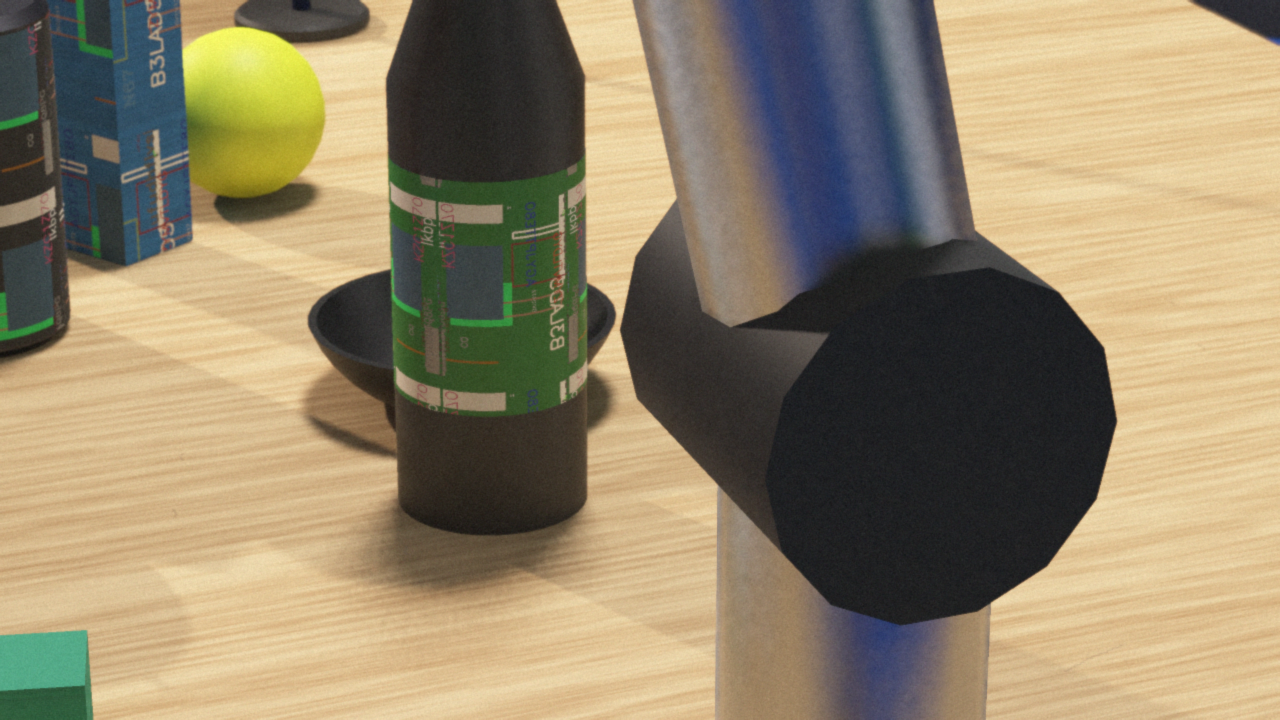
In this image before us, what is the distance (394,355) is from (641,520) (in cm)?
9.2

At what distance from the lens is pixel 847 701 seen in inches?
28.05

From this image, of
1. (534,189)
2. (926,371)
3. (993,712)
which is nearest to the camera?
(926,371)

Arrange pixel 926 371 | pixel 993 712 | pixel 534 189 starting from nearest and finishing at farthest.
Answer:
pixel 926 371 → pixel 993 712 → pixel 534 189

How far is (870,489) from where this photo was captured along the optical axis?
2.213 feet

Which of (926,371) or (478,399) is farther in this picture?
(478,399)

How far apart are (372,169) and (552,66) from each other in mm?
374

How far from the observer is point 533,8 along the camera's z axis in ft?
3.103

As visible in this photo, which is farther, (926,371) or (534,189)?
(534,189)

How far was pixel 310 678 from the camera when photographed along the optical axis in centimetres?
90.7

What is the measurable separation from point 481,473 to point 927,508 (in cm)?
32.3

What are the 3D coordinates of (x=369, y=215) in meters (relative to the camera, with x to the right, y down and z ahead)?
(-0.106, -0.057, 1.263)

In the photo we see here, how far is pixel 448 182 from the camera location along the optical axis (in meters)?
0.952

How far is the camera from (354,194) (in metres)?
1.286

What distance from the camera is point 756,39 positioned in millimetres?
648

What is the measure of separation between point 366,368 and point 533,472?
8.9cm

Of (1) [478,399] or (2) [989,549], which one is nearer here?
(2) [989,549]

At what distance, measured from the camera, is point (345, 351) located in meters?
1.096

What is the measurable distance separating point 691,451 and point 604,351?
1.370ft

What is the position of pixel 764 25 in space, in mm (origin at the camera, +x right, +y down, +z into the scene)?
(25, -67, 646)

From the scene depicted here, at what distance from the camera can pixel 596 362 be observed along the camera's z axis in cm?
112.3

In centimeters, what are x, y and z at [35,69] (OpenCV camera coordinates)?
(-20.6, -9.9, 109.9)
